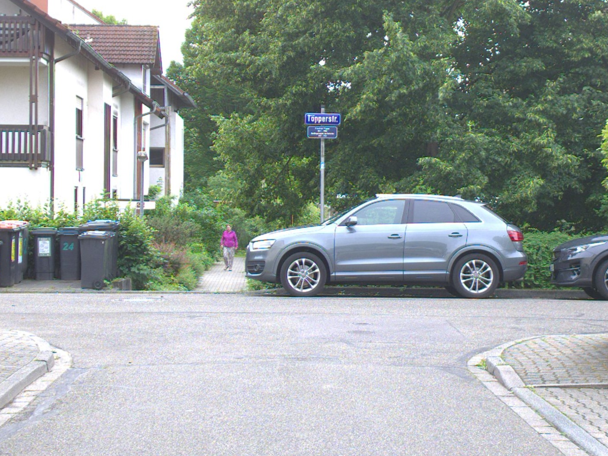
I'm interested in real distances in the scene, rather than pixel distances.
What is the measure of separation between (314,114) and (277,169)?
348cm

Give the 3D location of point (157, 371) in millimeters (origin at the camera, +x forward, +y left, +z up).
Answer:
(13408, 1292, -1252)

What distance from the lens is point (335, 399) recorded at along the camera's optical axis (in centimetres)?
1139

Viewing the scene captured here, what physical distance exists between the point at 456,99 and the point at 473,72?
249 inches

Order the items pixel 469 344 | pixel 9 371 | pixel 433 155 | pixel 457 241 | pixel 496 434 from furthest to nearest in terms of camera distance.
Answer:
pixel 433 155
pixel 457 241
pixel 469 344
pixel 9 371
pixel 496 434

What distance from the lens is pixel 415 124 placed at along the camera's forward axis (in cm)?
2637

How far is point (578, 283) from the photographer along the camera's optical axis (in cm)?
2286

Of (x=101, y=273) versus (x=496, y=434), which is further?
(x=101, y=273)

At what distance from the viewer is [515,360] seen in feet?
45.9

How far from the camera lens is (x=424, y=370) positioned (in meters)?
13.7

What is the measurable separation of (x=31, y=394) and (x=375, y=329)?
20.9 ft

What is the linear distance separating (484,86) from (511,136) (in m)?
1.39

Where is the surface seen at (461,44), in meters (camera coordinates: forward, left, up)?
(25.71, -2.67, 3.09)

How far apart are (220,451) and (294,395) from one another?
8.67 ft

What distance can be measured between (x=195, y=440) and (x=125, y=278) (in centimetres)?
1736

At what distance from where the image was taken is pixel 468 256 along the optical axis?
22.8 metres

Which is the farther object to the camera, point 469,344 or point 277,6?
point 277,6

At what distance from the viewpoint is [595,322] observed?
19.3 m

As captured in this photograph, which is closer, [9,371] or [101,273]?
[9,371]

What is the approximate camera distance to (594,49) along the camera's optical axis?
2719 centimetres

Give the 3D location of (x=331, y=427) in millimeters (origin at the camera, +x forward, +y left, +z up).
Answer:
(10000, -181, -1302)

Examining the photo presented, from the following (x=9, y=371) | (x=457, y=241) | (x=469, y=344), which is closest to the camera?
(x=9, y=371)

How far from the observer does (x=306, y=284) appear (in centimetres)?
2292
